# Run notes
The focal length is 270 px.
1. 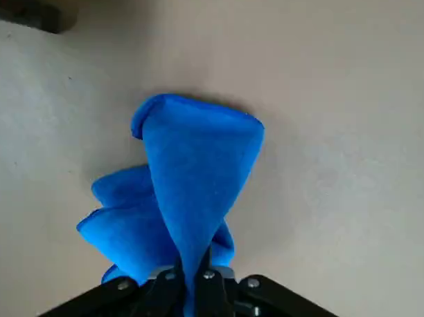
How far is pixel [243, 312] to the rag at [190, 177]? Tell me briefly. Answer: It comes to 0.080 meters.
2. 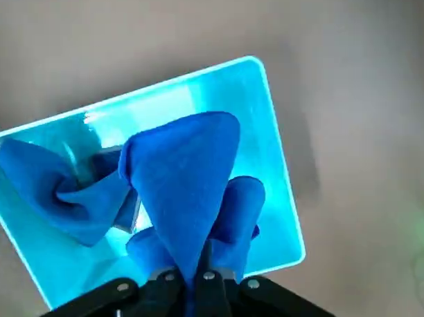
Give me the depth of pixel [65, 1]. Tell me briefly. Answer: 0.328 meters, roughly.
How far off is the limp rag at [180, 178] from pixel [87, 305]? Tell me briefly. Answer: They're about 0.074 meters apart.
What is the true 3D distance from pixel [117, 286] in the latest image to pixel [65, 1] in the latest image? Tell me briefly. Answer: Around 0.362 meters, point to point.
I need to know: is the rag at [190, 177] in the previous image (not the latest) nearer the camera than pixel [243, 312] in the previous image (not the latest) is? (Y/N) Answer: N
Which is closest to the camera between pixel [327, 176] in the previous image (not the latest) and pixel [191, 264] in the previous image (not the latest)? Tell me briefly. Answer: Pixel [191, 264] in the previous image (not the latest) is nearer.
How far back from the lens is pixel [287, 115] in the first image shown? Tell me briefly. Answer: 0.219 meters.
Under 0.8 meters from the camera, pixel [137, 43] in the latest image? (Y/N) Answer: Y
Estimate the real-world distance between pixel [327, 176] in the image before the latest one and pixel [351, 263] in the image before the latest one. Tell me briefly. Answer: 0.090 meters
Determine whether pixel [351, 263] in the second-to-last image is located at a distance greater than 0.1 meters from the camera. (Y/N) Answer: Y
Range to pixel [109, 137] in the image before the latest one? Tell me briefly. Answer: Roughly 0.240 meters.
